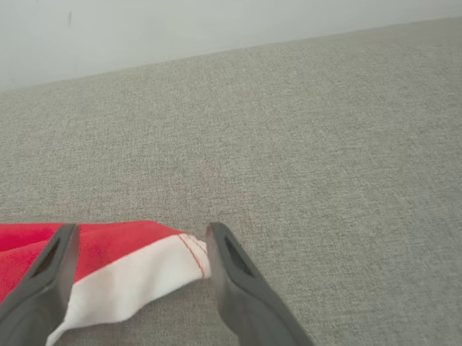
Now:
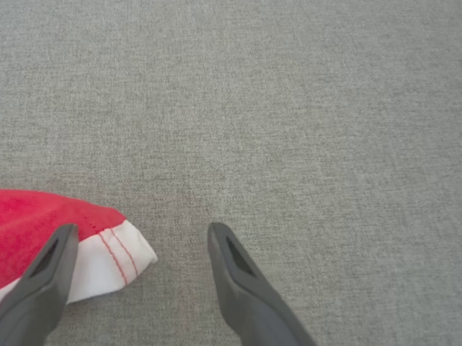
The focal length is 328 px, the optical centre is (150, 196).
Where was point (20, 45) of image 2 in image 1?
[100, 127]
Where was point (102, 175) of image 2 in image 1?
[175, 214]
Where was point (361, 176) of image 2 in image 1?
[402, 199]
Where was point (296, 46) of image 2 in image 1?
[324, 104]
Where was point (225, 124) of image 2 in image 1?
[273, 168]
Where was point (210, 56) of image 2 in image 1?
[252, 120]
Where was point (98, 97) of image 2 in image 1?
[165, 157]
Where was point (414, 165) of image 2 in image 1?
[450, 186]
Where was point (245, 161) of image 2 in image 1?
[295, 195]
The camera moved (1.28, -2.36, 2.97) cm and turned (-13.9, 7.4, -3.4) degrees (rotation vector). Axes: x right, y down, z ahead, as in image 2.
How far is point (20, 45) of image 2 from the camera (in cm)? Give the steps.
In image 1: (100, 127)
Lens distortion: small
Without the rotation = (100, 127) rotated by (13.9, -7.4, 3.4) degrees = (56, 29)
Disparity in x = 56 - 20 = 36 px
Pixels from centre = 56 - 150 = -94 px
Depth = (focal length × move right - pixels from centre × move ahead) / disparity = (328 × 1.28 - (-94) × 2.97) / 36 = (419.84 - (-279.18)) / 36 = 699.02 / 36 = 19.4 cm
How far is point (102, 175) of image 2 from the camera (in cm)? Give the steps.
In image 1: (175, 214)
Lens distortion: small
Without the rotation = (175, 214) rotated by (13.9, -7.4, 3.4) degrees = (134, 134)
Disparity in y = 134 - 175 = -41 px
Pixels from centre = 134 - 196 = -62 px
Depth = (focal length × move down - pixels from centre × move ahead) / disparity = (328 × (-2.36) - (-62) × 2.97) / (-41) = (-774.08 - (-184.14)) / (-41) = -589.94 / (-41) = 14.4 cm
